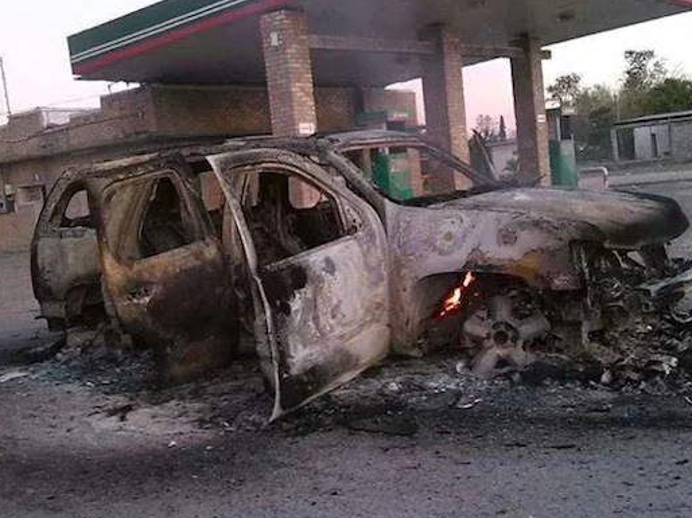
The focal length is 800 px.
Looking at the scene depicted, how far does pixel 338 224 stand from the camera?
6.31m

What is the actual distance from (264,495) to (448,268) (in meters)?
2.05

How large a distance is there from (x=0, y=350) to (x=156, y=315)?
13.2ft

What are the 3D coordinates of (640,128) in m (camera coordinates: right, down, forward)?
(17.21, -7.64, 47.18)

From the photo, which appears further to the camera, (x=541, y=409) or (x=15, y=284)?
(x=15, y=284)

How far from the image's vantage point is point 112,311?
6.40m

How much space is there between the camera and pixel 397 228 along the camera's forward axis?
568 cm

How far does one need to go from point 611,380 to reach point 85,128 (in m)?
17.8

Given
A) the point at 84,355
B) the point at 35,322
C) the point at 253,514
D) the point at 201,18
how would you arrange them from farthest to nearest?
the point at 201,18 → the point at 35,322 → the point at 84,355 → the point at 253,514

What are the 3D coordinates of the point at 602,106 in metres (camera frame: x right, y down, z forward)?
(18.50, -10.98, 58.13)

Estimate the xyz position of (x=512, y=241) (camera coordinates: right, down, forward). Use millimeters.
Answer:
(1090, -115, 5288)

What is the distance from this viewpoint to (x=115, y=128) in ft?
64.2

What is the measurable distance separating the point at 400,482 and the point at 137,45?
485 inches

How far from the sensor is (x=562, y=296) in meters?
5.35

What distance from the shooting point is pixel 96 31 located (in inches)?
607

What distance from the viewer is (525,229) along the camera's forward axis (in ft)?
17.3

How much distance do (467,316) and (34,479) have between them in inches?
121

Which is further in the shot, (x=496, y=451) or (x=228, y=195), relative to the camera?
(x=228, y=195)

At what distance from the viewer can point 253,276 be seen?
500 cm

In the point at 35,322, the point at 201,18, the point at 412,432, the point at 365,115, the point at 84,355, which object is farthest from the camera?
the point at 365,115

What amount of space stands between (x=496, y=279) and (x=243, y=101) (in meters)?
16.4

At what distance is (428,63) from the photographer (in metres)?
16.6

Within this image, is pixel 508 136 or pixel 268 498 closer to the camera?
pixel 268 498
